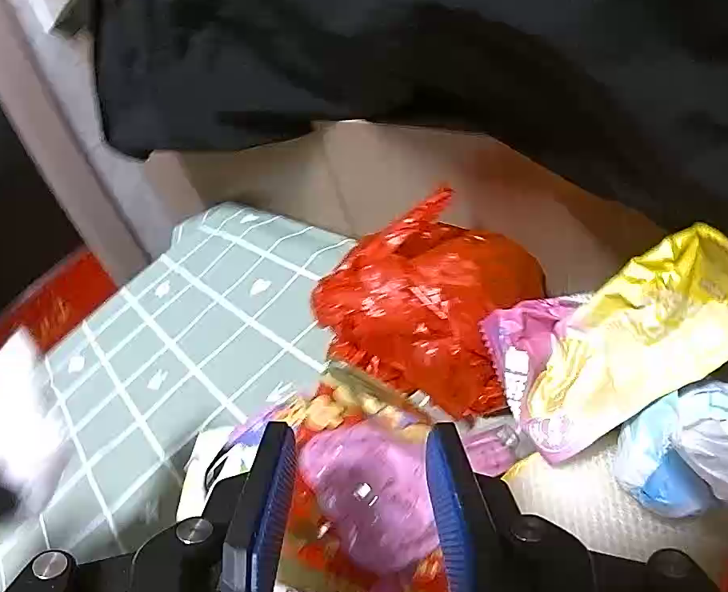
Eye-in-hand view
Find a yellow foil snack packet. Give the pixel, then the depth in millimeters. (x=650, y=326), 146 mm
the depth at the crinkled red plastic bag seen at (x=426, y=302)? No need to be exact. ~194 mm
